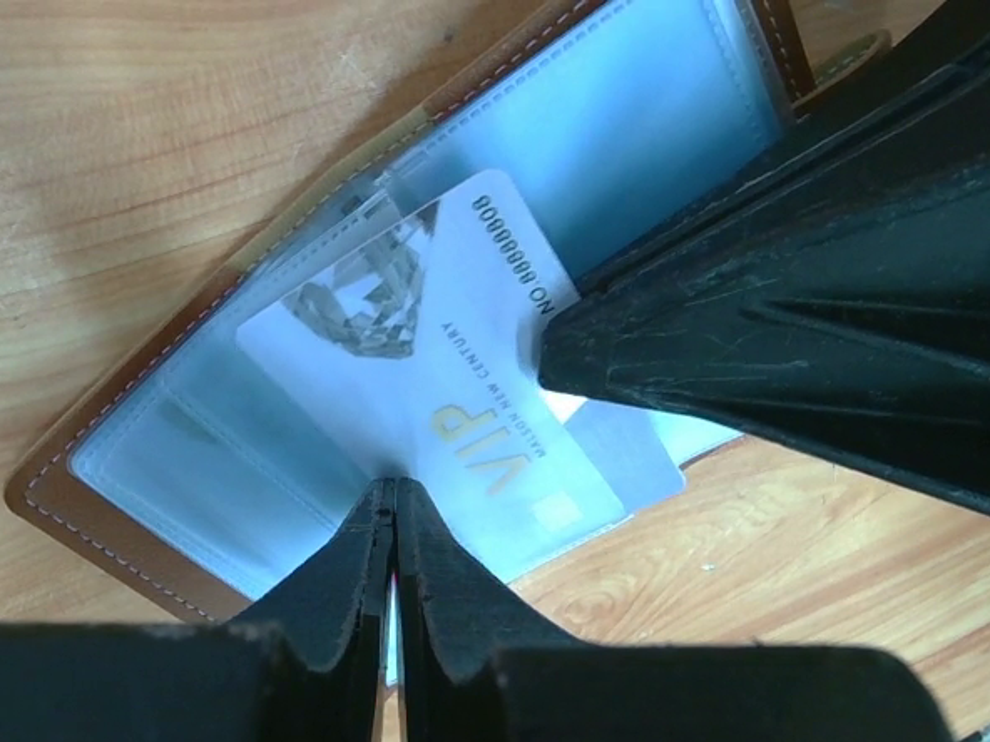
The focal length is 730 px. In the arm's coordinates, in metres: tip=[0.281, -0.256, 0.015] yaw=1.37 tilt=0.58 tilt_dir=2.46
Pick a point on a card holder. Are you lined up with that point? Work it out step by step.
Card holder: at (178, 443)
Where the gripper would land: (378, 473)
Offset right in the image: about -0.041 m
Offset up in the image: about 0.016 m
Image right, in the arm's axes = (cos(yaw), sin(yaw)) = (cos(1.37), sin(1.37)) = (0.199, 0.980)
Image up, in the arm's axes = (-sin(yaw), cos(yaw)) = (-0.980, 0.199)
Move = offset right * image right + offset up * image up = -0.041 * (0.199, 0.980) + 0.016 * (-0.980, 0.199) = (-0.024, -0.037) m
New position = tip + move = (0.281, -0.256) + (-0.024, -0.037) = (0.257, -0.293) m
Distance to move = sqrt((-0.024)^2 + (-0.037)^2) = 0.044 m
Lined up (within 0.02 m)? 0.044 >= 0.02, so no
